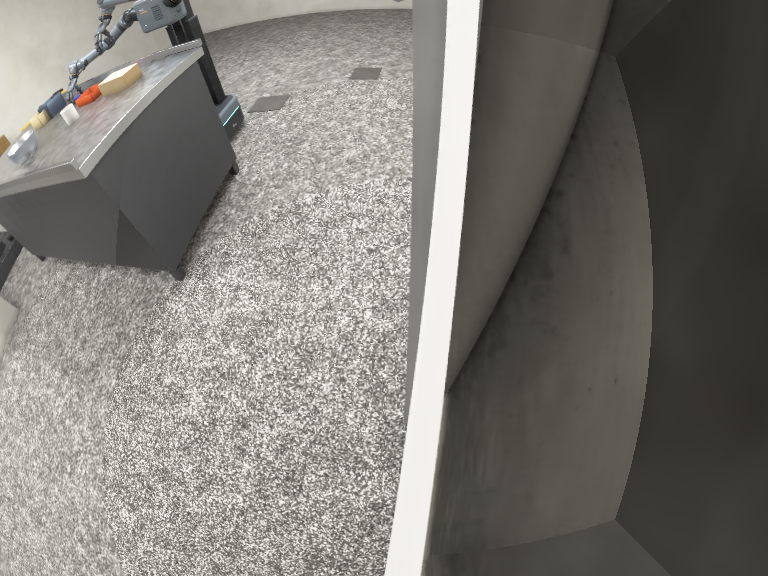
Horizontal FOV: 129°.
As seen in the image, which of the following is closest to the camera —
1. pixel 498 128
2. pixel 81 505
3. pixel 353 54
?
pixel 498 128

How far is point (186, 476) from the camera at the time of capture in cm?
111.3

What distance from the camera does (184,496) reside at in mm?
1068

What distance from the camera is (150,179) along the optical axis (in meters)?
1.227

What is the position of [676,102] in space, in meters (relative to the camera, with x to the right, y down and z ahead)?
(0.121, -0.077, 0.090)

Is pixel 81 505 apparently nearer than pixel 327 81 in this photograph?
Yes

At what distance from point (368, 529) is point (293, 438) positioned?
0.451m

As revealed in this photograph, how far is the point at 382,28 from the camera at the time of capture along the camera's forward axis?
328.6 centimetres

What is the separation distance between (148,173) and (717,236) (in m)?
1.688

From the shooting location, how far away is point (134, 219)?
1174 mm

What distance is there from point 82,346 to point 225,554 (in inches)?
55.39

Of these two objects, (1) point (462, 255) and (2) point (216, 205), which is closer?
(1) point (462, 255)

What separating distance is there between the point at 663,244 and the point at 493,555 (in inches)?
12.06

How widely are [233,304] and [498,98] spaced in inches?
60.73

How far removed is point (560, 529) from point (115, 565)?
1.906 m

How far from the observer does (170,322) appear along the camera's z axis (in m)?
1.476

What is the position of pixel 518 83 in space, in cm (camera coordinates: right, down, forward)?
(8.9, -13.6, 18.7)

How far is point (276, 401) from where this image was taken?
127.9 cm

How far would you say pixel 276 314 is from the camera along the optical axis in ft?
4.836

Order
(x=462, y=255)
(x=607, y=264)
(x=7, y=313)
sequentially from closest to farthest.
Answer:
(x=607, y=264)
(x=462, y=255)
(x=7, y=313)

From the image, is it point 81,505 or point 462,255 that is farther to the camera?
point 81,505

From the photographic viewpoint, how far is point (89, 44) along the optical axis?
240.0 cm

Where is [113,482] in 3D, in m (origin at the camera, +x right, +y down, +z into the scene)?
(-1.271, 0.914, 1.065)
